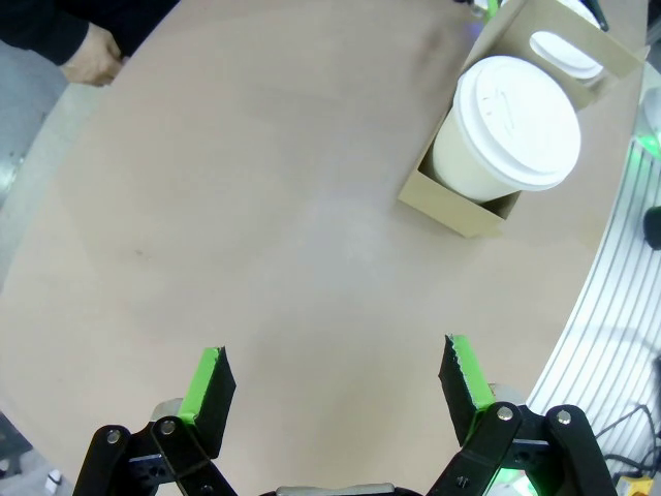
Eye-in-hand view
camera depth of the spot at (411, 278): 36.2 cm
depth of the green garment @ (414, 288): not in this picture
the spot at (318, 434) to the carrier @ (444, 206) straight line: 25.2 cm
